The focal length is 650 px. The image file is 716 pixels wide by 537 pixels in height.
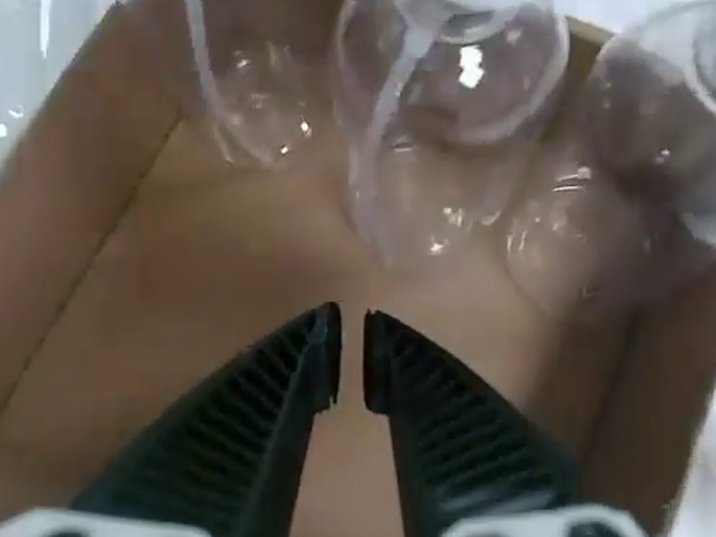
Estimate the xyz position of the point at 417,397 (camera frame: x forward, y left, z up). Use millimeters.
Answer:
(110, -10, -22)

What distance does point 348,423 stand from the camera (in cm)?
23.6

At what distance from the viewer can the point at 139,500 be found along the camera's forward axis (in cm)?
8.7

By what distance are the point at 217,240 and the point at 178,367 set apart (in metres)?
0.050

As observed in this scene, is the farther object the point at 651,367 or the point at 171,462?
the point at 651,367

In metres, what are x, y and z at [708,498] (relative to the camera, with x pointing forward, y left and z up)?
(0.227, -0.123, -0.081)

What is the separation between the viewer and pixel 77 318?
0.804 feet

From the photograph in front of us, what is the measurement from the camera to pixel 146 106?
0.240m

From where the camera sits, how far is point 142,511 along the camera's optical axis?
8.5 cm

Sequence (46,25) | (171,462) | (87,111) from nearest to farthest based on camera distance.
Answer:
(171,462) → (87,111) → (46,25)

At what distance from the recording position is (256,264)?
0.824 feet

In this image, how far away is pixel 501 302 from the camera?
9.82 inches

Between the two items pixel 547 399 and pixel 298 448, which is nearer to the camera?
pixel 298 448

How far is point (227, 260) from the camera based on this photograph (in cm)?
25.2

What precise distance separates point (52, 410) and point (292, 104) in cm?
14.1

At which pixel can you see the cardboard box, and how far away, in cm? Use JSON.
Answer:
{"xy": [51, 212], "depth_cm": 21.4}

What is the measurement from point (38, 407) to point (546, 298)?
0.619 feet

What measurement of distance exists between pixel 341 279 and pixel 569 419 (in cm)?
9.8
